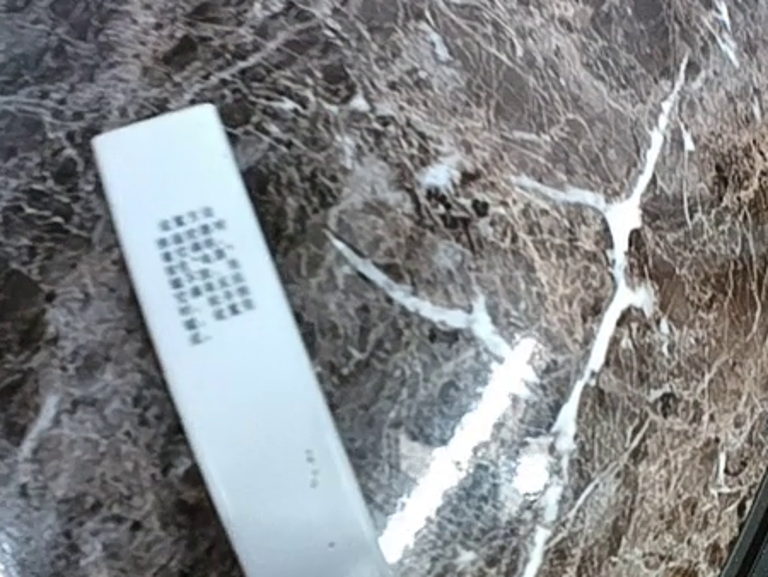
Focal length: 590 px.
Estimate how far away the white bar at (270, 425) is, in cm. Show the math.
Real size ~ 2.8 cm
Opposite edges: (195, 454), (325, 404)
Apparent size = sqrt((325 - 195)**2 + (454 - 404)**2) = 139 px
Depth = focal length * real size / apparent size = 590 * 2.8 / 139 = 11.9 cm
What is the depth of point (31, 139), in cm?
13.8
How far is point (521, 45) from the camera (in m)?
0.179
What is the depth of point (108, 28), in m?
0.148
